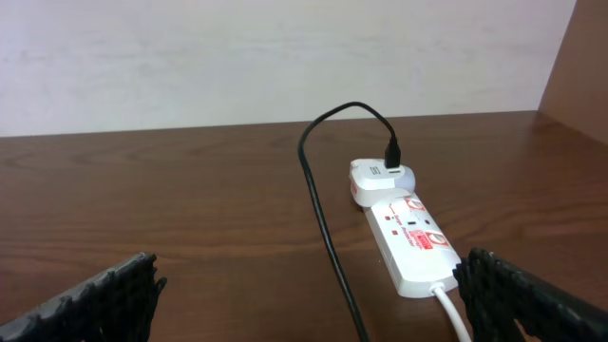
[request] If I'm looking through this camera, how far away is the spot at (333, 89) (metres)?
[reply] 0.580m
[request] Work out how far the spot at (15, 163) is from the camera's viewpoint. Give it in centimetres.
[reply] 50.9cm
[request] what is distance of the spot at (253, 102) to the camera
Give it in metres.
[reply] 0.579m
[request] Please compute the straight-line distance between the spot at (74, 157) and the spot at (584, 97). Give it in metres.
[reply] 0.897m
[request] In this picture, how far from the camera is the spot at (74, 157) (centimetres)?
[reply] 52.0cm
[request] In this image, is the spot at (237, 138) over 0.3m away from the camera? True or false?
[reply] true
